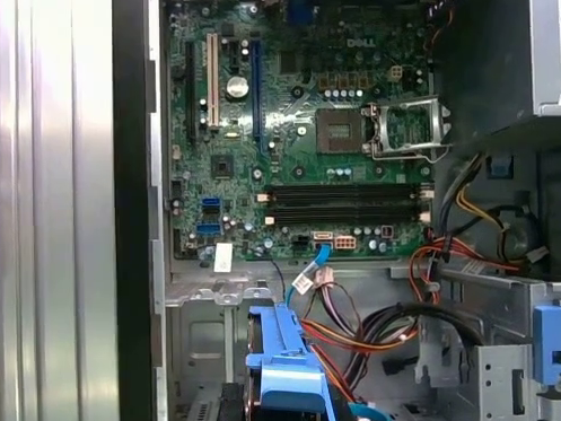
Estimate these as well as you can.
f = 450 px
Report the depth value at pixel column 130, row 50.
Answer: It's about 26.2 cm away.
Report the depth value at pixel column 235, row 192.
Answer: It's about 41.6 cm away.
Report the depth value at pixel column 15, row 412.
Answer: It's about 40.9 cm away.
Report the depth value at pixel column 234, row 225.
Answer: It's about 41.3 cm away.
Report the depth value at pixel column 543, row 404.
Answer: It's about 27.4 cm away.
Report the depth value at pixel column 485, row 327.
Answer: It's about 33.0 cm away.
